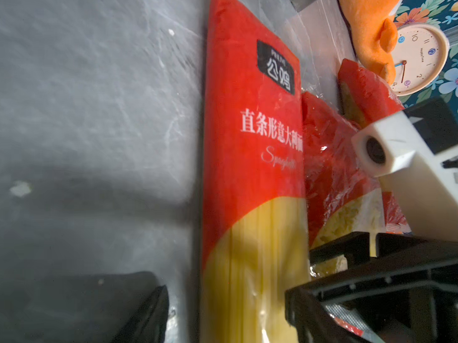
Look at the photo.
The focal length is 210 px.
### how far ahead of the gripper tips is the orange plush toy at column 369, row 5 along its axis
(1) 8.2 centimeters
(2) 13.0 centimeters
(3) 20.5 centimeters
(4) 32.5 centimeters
4

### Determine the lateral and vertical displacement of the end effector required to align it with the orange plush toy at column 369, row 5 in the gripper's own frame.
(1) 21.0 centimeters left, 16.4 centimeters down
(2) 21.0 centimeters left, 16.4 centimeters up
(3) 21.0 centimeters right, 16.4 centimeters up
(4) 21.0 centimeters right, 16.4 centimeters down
3

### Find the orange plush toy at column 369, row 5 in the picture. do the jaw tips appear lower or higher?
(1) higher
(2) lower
2

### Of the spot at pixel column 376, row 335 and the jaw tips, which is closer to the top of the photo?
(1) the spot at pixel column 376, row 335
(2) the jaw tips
2

